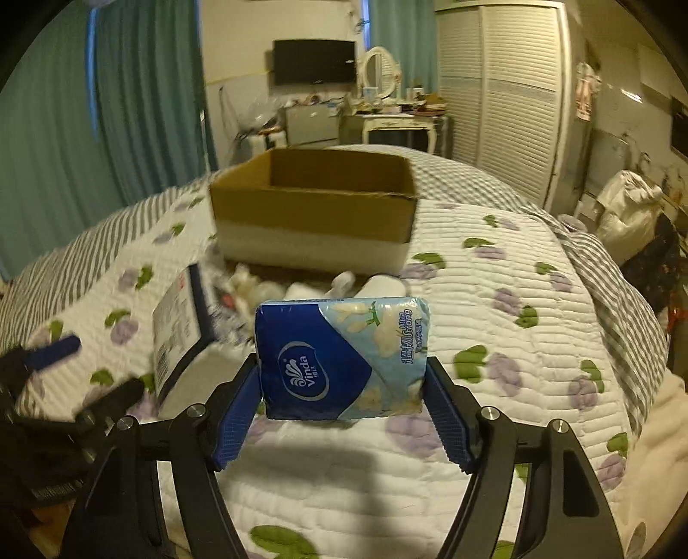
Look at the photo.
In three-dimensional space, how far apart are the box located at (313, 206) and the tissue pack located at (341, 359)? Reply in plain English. Straight line: 173 mm.
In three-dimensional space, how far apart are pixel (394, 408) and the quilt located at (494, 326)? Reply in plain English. Straight line: 188 mm.
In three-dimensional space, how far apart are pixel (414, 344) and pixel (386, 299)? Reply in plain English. Straight line: 21 mm.
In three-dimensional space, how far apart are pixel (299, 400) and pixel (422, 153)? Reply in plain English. Straight line: 770 mm.
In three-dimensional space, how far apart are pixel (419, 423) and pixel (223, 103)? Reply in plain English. Straight line: 2302 mm.
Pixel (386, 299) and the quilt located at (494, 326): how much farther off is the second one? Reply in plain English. Depth difference is 132 mm.
